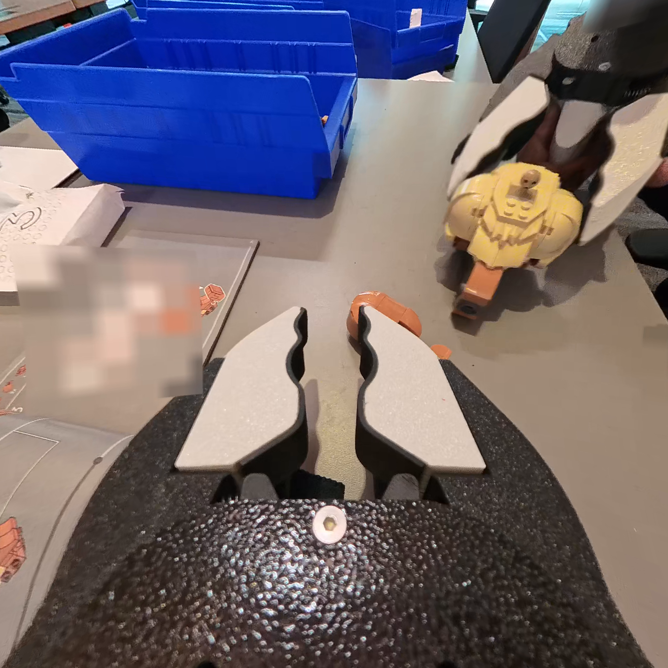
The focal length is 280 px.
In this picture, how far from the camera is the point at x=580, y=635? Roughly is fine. That's 4cm.
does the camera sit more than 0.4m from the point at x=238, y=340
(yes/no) no
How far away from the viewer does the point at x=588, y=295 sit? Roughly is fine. Close to 22cm.
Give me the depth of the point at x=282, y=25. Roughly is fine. Approximately 33cm.
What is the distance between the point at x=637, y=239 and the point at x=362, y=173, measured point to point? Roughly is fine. Best guess: 41cm.
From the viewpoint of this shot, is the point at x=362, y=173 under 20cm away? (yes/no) no
